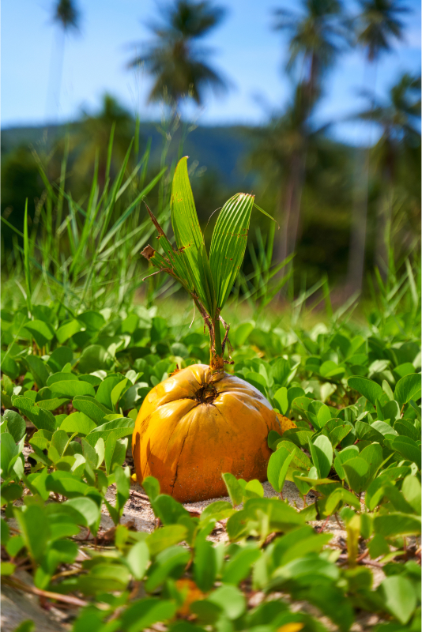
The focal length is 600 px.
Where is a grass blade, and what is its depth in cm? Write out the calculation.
Pixel: (27, 261)
Opposite edges: (26, 198), (30, 313)
Apparent span = sqrt((30 - 26)**2 + (313 - 198)**2) = 115 px
Real span ~ 27.0 cm
Depth = focal length * real span / apparent span = 600 * 27.0 / 115 = 140.9 cm
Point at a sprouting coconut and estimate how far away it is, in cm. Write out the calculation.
Pixel: (203, 394)
Opposite edges: (186, 159), (203, 498)
Apparent span = sqrt((203 - 186)**2 + (498 - 159)**2) = 339 px
Real span ~ 62.9 cm
Depth = focal length * real span / apparent span = 600 * 62.9 / 339 = 111.3 cm
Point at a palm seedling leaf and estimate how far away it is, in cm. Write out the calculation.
Pixel: (190, 237)
Opposite edges: (179, 161), (209, 313)
Apparent span = sqrt((209 - 179)**2 + (313 - 161)**2) = 155 px
Real span ~ 28.6 cm
Depth = focal length * real span / apparent span = 600 * 28.6 / 155 = 110.7 cm
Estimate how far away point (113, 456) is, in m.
1.030
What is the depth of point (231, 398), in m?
1.117
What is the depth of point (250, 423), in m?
1.108
